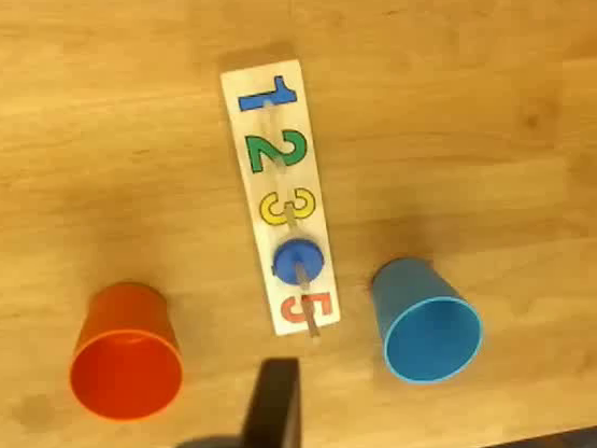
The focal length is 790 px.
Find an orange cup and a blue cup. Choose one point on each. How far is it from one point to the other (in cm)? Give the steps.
Orange cup: at (127, 358), depth ≈ 60.3 cm
Blue cup: at (438, 350), depth ≈ 61.6 cm
Difference in the image plane ≈ 23.9 cm
Depth difference = 61.6 − 60.3 = 1.3 cm
Distance = √(difference in the image plane² + depth difference²) = √(23.9² + 1.3²) = 23.9 cm
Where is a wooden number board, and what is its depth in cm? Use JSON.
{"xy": [266, 92], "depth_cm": 53.9}
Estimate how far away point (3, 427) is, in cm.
62.8
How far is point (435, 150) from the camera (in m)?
0.593
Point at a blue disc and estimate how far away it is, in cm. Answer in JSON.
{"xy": [299, 250], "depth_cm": 59.4}
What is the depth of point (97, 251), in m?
0.570
